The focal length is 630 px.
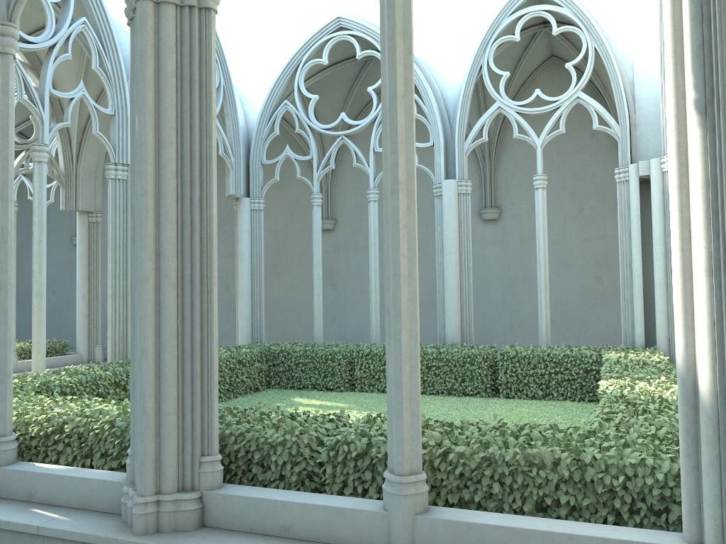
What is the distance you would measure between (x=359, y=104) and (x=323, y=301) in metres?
5.54

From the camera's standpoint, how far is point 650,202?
11084mm

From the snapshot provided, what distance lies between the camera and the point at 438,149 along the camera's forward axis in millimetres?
12313

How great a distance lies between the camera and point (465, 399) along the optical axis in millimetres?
10690

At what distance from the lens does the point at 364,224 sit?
17435 mm

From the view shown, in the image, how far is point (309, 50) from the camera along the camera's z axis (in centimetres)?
1348

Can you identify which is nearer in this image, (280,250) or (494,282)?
(494,282)

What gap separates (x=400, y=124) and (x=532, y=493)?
2400mm

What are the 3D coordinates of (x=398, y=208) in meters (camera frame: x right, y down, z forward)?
(0.21, -0.37, 3.68)

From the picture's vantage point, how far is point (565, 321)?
15409 mm

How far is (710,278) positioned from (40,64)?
15212 millimetres

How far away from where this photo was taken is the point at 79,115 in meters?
14.8

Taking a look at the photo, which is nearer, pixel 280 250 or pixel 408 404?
pixel 408 404

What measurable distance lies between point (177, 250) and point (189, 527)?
179 centimetres

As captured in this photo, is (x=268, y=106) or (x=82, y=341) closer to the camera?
(x=268, y=106)

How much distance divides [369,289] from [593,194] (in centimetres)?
626

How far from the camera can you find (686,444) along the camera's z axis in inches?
123

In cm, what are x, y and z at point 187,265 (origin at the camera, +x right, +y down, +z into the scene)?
(-116, -4, 417)

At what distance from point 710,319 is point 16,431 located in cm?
522

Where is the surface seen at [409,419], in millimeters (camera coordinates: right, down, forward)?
(270, 858, 3651)

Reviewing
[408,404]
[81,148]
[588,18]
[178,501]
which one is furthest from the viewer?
[81,148]

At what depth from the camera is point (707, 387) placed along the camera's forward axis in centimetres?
301

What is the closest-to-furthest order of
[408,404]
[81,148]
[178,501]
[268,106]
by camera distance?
[408,404]
[178,501]
[268,106]
[81,148]
